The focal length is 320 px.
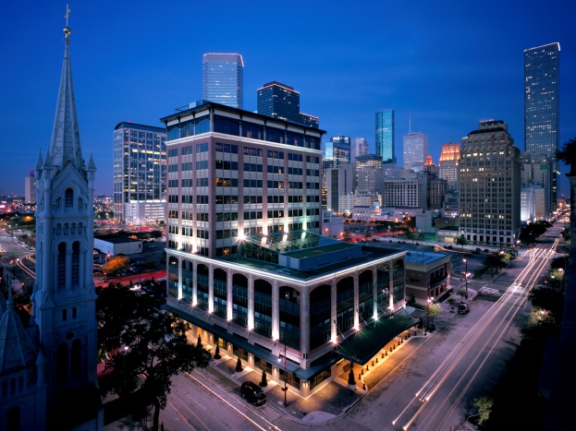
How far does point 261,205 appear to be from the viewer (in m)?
60.0

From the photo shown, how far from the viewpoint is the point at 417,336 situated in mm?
54443

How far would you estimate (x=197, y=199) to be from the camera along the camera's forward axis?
55.8 metres

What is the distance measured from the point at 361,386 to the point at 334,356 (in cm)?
460

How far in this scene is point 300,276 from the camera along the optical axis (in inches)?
1604

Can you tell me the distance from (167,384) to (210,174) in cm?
3184

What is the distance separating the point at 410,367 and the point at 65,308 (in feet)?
138

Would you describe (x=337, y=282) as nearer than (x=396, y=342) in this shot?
Yes

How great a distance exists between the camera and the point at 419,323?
189 feet

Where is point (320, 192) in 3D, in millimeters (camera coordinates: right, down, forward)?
(7258, -5244, 71921)

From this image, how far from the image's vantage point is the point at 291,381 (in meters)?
39.8

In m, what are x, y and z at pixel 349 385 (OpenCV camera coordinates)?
(7.68, 21.20, 39.65)

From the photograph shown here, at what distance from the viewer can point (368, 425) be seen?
108 ft

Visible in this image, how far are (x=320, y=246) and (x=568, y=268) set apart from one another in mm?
32049

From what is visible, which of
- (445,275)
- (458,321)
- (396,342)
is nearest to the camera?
(396,342)

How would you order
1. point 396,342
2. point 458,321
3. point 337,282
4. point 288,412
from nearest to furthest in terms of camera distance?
point 288,412 → point 337,282 → point 396,342 → point 458,321

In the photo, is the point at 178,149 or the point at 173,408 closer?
the point at 173,408

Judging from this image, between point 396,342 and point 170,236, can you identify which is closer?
point 396,342

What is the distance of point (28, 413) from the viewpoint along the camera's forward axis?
22678mm

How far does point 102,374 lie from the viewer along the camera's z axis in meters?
40.8

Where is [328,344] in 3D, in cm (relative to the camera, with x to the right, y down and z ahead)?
(530, 1698, 4171)

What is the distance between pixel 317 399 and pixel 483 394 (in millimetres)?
19284

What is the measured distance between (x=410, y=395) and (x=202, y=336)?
106 feet
